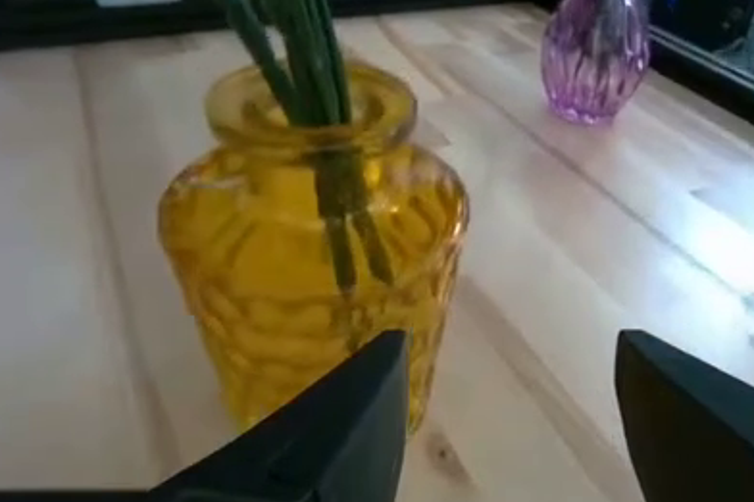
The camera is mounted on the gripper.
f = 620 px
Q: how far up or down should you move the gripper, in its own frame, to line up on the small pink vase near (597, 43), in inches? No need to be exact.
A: 2 inches up.
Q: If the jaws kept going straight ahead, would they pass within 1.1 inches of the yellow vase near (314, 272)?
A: No.
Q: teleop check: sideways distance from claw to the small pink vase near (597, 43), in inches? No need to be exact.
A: 2 inches to the right or so.
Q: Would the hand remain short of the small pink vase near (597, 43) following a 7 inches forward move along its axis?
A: Yes.
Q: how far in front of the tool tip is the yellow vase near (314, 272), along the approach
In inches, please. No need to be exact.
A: Around 1 inch forward.
